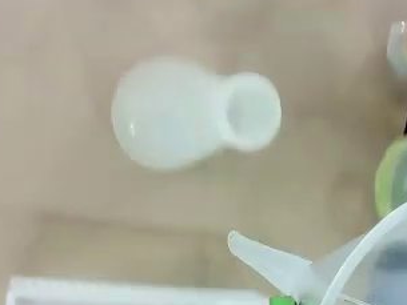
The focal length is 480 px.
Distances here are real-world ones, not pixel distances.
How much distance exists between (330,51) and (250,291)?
297 mm

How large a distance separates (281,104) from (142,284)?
0.24 meters

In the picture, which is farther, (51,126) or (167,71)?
(167,71)

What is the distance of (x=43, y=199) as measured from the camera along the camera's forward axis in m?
0.42

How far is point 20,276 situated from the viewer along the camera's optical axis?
0.41 meters

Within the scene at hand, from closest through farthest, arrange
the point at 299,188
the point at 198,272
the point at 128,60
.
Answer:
the point at 128,60 < the point at 198,272 < the point at 299,188

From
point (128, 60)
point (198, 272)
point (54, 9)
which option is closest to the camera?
point (54, 9)

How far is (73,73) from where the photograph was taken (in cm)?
43.1

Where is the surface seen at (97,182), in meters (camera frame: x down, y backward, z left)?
(0.026, -0.446, 0.099)

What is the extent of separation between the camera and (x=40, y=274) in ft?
1.39

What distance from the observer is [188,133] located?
1.585ft

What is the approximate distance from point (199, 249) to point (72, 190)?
0.15 metres

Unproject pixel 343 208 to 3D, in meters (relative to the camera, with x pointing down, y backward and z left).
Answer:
(0.069, -0.583, -0.174)

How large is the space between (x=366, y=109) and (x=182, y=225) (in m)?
0.28

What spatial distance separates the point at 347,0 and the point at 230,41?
7.07 inches

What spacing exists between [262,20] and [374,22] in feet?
0.57

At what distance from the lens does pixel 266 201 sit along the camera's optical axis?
530 mm

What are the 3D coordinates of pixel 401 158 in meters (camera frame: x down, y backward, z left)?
(0.004, -0.423, -0.182)

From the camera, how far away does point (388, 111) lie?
610 mm

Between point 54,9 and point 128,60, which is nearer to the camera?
point 54,9

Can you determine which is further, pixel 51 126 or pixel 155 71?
pixel 155 71

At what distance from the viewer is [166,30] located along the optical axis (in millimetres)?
467

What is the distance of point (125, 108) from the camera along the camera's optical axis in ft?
1.49
